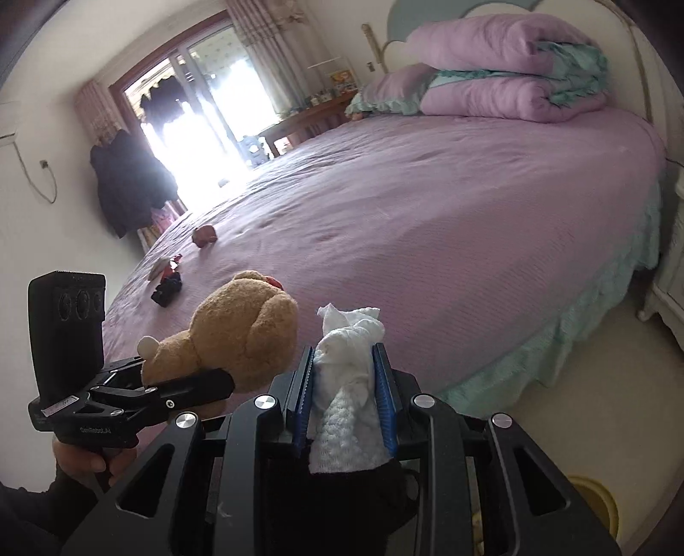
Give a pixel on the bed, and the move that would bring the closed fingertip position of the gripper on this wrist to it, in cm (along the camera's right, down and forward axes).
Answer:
[428,205], offset (10.9, -14.0, 17.9)

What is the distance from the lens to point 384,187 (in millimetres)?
400

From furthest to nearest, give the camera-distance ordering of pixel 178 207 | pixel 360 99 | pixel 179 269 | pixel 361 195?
pixel 178 207
pixel 360 99
pixel 179 269
pixel 361 195

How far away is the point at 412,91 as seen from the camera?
2.766 ft

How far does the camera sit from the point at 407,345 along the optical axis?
0.22 meters

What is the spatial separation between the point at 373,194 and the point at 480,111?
0.51 meters

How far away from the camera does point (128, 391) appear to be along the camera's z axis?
10.4 centimetres

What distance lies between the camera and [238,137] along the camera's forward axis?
89.11 inches

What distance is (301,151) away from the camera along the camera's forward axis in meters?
1.20

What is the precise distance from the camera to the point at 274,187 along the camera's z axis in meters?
0.73

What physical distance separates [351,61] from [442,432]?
274.0cm

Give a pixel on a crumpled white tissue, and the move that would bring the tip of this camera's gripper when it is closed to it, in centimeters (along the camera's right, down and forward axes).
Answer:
(348,385), offset (0.2, 0.2, -3.1)

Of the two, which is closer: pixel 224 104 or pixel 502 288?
pixel 502 288

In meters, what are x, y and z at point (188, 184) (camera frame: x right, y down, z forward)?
(-1.743, -1.179, 2.469)

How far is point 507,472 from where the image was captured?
44 mm

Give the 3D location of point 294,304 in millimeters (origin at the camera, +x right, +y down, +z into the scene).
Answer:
(-26, 10, 146)

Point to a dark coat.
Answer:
(128, 180)

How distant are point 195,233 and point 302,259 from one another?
381mm

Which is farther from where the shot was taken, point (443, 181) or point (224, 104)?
point (224, 104)

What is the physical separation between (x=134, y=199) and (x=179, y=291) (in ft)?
6.97

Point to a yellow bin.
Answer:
(598, 504)
